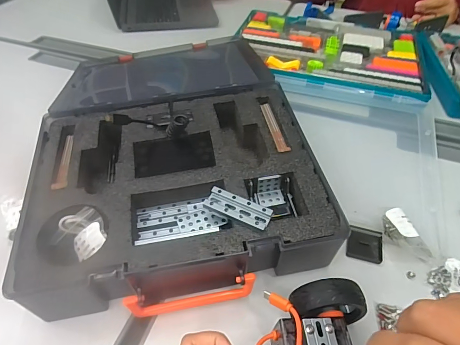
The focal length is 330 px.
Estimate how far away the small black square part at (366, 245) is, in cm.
37.9
